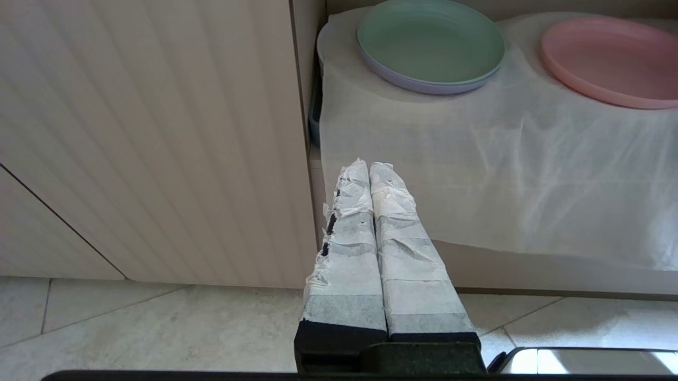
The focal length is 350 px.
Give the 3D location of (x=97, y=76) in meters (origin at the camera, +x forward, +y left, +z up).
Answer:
(0.334, 0.235, 0.114)

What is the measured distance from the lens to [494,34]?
480mm

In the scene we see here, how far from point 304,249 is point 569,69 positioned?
1.528 ft

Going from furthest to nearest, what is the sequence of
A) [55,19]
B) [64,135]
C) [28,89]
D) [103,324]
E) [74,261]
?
[103,324] > [74,261] > [64,135] > [28,89] > [55,19]

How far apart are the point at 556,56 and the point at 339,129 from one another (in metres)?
0.323

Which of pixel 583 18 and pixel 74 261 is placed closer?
pixel 583 18

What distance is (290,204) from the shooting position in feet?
1.594

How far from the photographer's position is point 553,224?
0.494 m

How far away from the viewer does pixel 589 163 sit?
0.428m

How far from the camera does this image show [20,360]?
2.279 ft

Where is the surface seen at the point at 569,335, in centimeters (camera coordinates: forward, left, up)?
(70.4, -47.4, -29.1)

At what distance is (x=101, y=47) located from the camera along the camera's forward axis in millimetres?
310

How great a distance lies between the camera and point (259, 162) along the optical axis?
0.419m

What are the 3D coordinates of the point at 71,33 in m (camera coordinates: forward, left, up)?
(0.302, 0.235, 0.141)

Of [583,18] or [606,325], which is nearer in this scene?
[583,18]

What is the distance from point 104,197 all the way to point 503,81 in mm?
569

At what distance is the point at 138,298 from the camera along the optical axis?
0.766 meters

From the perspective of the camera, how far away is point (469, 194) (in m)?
0.461

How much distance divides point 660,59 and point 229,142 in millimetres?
581

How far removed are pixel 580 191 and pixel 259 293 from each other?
62.9 centimetres

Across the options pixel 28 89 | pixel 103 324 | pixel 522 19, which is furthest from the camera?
pixel 103 324

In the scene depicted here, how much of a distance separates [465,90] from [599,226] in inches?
11.29

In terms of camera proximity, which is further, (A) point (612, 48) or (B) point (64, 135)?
(A) point (612, 48)
